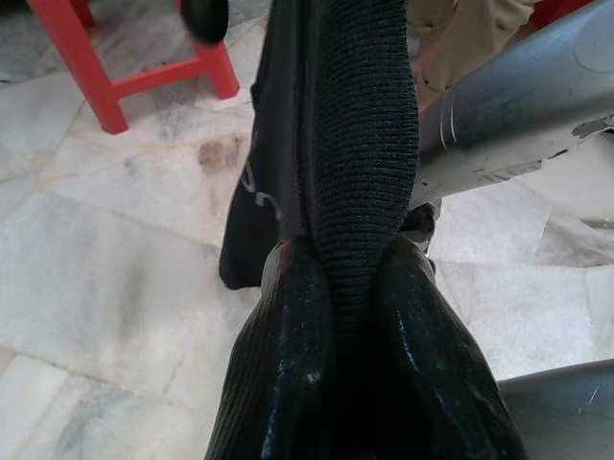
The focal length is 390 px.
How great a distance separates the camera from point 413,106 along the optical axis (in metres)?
0.08

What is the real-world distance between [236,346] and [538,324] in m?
0.92

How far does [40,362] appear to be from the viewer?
2.501 ft

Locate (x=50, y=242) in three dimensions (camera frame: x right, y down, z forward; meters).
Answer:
(-0.560, 0.026, 0.838)

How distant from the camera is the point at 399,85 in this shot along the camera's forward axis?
75 millimetres

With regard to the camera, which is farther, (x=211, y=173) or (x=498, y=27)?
(x=211, y=173)

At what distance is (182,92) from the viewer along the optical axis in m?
0.96

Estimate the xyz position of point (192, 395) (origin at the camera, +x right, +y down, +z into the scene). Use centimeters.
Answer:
(-22.6, 31.9, 75.1)

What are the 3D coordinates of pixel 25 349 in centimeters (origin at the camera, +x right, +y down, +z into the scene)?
(-56.3, 23.6, 76.9)

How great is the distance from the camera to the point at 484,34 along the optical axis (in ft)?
2.36

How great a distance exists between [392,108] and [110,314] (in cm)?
85.6

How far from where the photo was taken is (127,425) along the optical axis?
73.2cm

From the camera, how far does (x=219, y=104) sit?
3.138 ft

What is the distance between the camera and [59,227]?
2.786ft

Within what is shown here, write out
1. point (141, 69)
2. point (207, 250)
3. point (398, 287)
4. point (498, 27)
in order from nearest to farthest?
point (398, 287) < point (498, 27) < point (207, 250) < point (141, 69)

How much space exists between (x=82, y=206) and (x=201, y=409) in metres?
0.51

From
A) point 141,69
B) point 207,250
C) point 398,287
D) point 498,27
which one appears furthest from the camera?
point 141,69

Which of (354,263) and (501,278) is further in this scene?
(501,278)

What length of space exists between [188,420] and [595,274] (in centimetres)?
91.6

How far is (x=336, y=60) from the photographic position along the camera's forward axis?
0.255 feet

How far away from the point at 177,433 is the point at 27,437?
0.28m

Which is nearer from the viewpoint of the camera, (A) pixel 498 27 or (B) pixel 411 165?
(B) pixel 411 165

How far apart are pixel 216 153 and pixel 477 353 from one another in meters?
0.91
